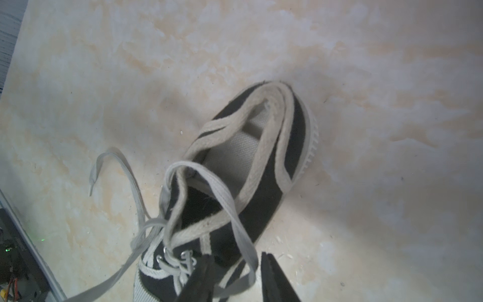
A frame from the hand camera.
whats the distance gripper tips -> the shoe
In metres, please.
0.070 m
